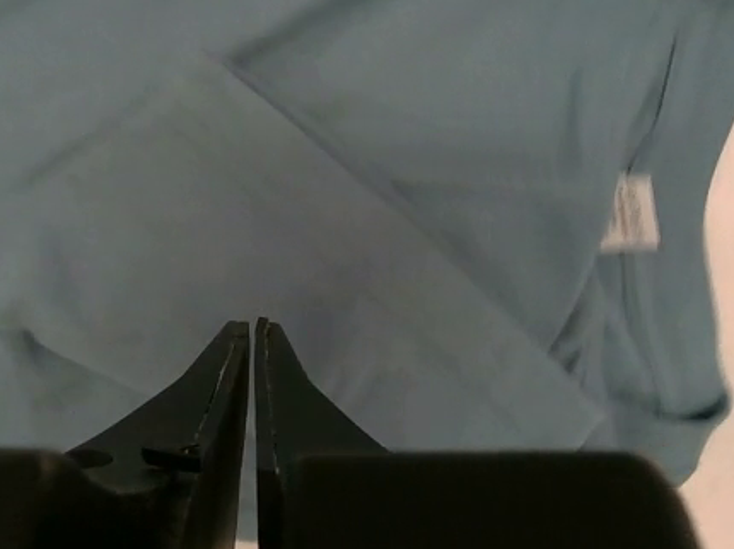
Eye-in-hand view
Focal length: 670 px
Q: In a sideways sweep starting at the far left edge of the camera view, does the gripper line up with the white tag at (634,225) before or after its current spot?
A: After
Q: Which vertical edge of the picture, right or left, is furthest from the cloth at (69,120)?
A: Right
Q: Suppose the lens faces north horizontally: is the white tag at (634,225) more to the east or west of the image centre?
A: East
